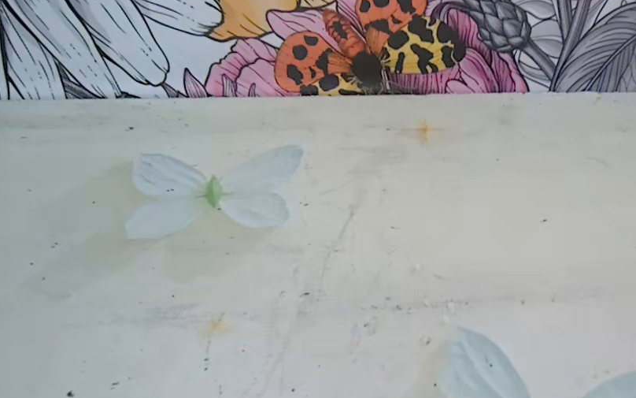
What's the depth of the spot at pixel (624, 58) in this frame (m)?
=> Around 0.409 m.
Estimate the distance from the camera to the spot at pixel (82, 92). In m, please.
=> 0.501 m, roughly.
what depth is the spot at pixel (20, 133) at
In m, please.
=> About 0.434 m from the camera.
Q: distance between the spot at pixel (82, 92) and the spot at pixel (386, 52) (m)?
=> roughly 0.241 m
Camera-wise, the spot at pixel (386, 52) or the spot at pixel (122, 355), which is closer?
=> Going with the spot at pixel (122, 355).
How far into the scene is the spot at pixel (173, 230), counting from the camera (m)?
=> Estimated at 0.331 m.
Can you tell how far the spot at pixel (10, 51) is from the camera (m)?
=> Maybe 0.490 m.
